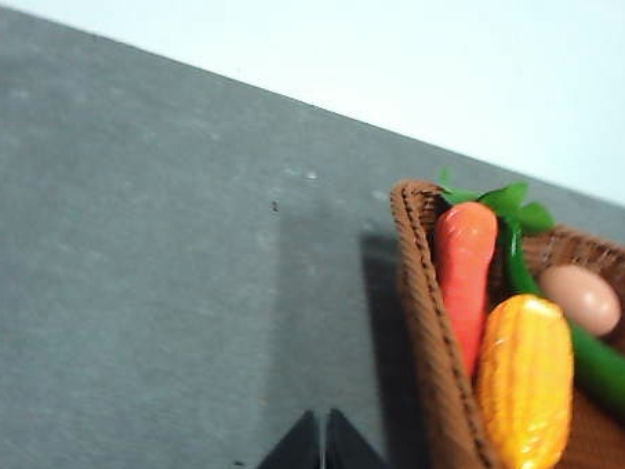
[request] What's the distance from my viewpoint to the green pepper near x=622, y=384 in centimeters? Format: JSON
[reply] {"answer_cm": 36.3}
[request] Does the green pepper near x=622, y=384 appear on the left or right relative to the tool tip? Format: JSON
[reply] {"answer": "right"}
